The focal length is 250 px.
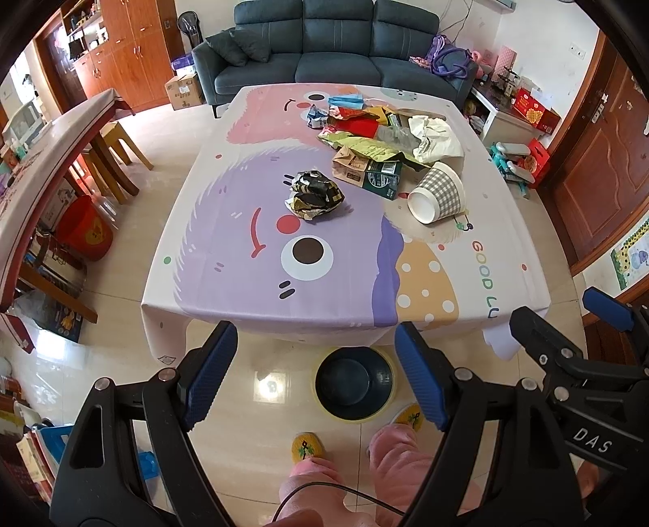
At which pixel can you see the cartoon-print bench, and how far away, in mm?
(227, 243), 357 mm

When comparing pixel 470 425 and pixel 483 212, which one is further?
pixel 483 212

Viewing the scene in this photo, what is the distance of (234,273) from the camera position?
0.33 m

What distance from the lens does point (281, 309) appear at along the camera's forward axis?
308 mm

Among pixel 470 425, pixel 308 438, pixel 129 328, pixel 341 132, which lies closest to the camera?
pixel 470 425

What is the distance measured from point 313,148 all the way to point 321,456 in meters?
0.97

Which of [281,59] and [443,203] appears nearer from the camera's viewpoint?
[443,203]

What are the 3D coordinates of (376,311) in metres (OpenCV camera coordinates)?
(0.075, 0.071, 0.306)

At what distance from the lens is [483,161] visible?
0.48 meters

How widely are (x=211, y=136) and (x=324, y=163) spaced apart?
293mm

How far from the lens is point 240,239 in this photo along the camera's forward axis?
1.181ft

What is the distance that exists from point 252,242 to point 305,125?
0.32 m

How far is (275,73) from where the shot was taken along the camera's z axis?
58.73 inches

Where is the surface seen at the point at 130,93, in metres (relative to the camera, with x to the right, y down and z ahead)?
(-2.206, -1.912, 1.862)

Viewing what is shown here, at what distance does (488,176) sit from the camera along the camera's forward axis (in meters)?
0.45

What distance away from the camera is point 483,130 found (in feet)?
5.10

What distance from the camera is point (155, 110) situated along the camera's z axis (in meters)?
2.05

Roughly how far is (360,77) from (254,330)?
6.186 feet
